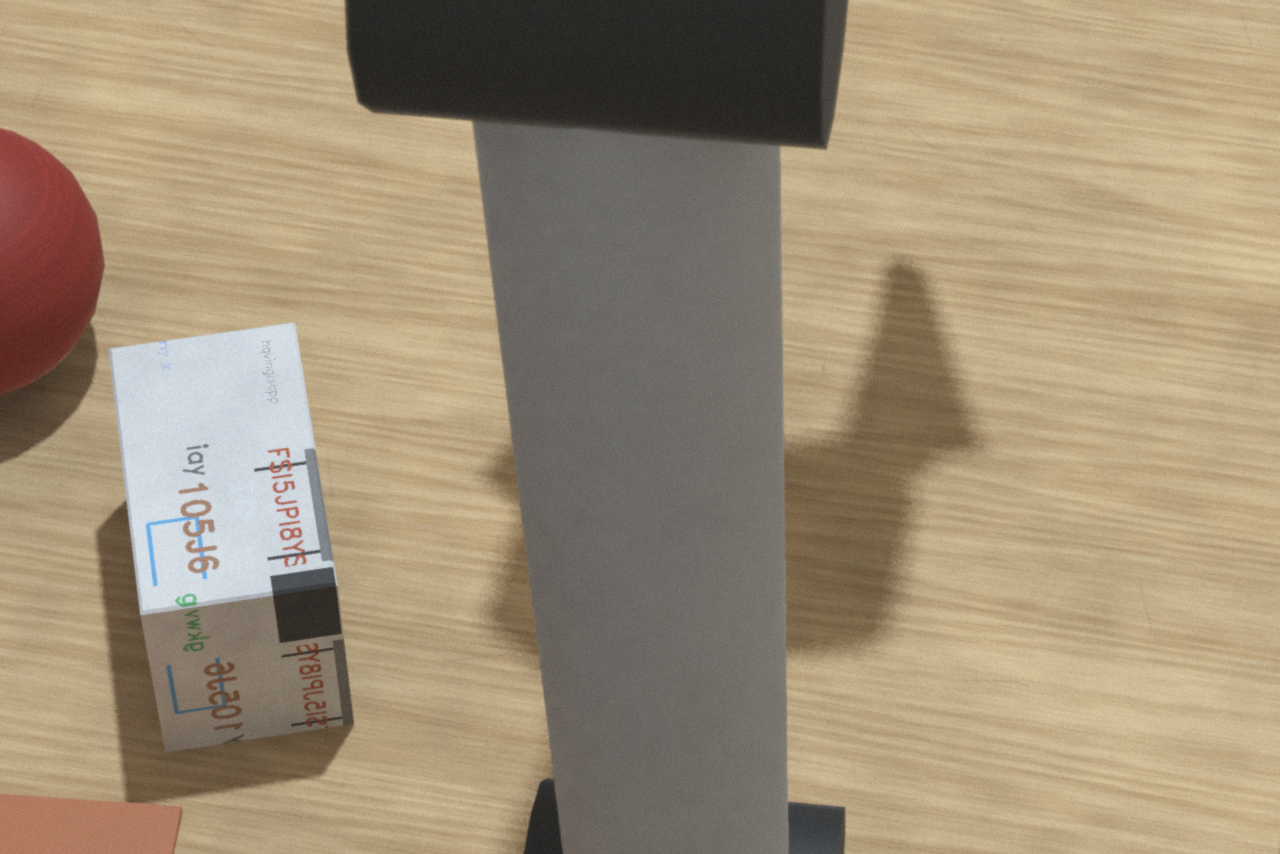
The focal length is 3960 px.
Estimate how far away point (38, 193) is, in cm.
109.4
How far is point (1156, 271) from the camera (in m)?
1.157
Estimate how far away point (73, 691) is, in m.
1.064
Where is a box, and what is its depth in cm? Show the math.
Location: (230, 538)
Edges: (201, 336), (258, 737)
Size in pixels = sqrt((258 - 201)^2 + (737 - 336)^2) = 405 px
Actual size ≈ 10.9 cm
Depth = focal length * actual size / size in pixels = 3960 * 10.9 / 405 = 106.6 cm
